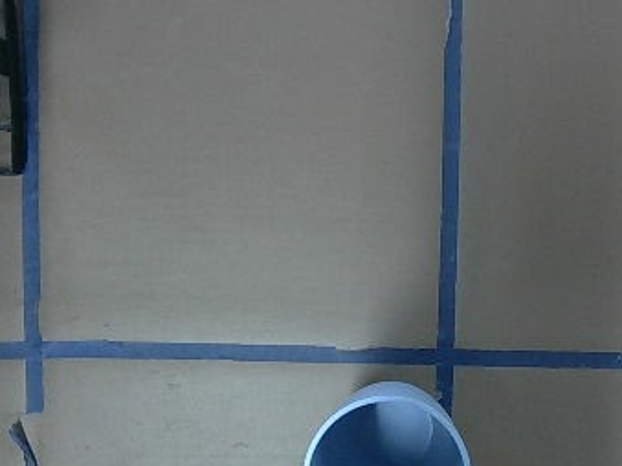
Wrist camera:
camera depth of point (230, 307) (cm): 50.4
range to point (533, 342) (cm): 48.4
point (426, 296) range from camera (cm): 49.1
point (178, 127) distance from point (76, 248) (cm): 9.3
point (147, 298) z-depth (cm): 50.9
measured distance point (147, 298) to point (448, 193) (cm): 18.6
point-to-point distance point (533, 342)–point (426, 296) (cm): 6.8
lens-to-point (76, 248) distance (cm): 51.4
